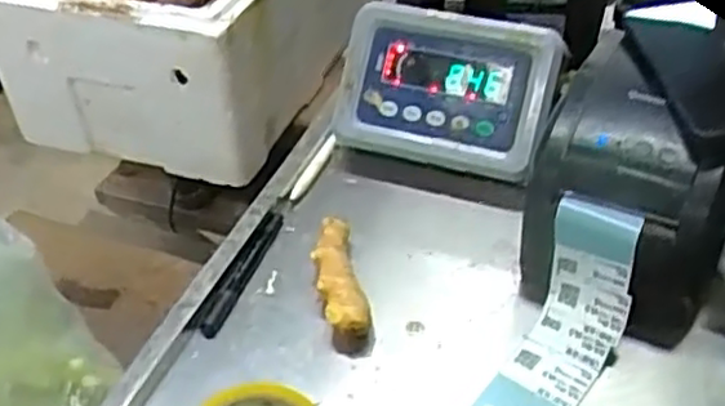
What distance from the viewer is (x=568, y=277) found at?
2.163 ft

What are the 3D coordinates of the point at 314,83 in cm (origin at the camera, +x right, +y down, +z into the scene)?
(-6.6, -16.5, 119.2)

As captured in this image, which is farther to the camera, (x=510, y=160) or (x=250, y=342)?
(x=510, y=160)

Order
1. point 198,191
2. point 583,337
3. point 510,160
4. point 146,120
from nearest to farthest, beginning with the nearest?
point 583,337 < point 510,160 < point 146,120 < point 198,191

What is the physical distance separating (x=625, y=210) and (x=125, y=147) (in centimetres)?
68.6

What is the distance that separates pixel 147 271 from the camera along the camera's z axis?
3.437ft

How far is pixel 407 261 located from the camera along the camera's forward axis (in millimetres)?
740

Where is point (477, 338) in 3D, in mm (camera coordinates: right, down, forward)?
(89, 105, 669)

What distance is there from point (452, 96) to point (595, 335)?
257mm

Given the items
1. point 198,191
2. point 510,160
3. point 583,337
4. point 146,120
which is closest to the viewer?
point 583,337

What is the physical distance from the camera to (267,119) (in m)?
1.101

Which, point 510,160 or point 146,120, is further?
point 146,120

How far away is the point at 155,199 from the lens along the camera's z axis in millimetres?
1291

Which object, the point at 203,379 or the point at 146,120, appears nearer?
the point at 203,379

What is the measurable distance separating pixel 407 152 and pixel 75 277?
0.472 m

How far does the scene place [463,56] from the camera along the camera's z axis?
2.580ft

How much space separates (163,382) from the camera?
2.146ft

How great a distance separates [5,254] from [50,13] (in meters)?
0.422

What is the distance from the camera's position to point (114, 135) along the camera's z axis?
111.0 centimetres

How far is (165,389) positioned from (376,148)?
11.66 inches

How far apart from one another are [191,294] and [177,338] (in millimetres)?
37

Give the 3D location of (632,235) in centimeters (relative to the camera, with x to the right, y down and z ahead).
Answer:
(19.7, 2.3, 62.9)

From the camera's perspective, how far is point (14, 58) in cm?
109.4
